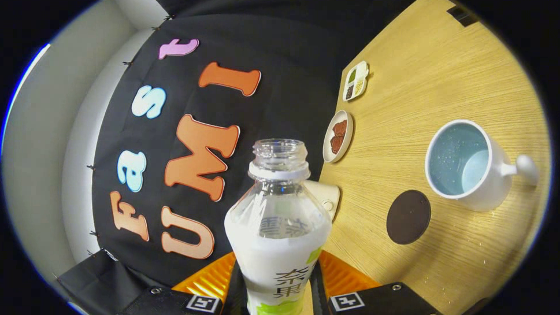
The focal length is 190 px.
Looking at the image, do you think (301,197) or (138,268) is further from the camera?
(138,268)

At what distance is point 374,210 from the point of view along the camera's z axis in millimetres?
328

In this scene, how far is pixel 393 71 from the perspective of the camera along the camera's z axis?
0.373 meters

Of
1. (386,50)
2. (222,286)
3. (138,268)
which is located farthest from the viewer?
(138,268)

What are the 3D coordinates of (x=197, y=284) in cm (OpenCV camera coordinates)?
(-4.7, 8.2, 7.7)

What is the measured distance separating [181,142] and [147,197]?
35.8 cm

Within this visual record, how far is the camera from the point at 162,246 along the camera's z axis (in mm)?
712

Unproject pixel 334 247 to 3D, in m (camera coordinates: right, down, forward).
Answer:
(0.138, 0.254, 0.410)

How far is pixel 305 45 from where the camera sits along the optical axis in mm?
840

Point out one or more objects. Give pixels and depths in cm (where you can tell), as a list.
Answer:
- uncapped bottle [277, 226]: 8.2 cm
- cup [465, 163]

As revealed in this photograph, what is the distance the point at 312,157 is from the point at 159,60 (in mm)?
1099

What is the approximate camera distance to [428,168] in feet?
0.466

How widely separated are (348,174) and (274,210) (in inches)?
17.83

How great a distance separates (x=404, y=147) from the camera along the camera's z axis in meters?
0.296

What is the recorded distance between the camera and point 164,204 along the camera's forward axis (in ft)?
2.411

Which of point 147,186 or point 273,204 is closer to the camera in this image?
point 273,204

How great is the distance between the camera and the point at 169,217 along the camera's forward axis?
730mm

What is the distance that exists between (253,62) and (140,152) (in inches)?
29.78
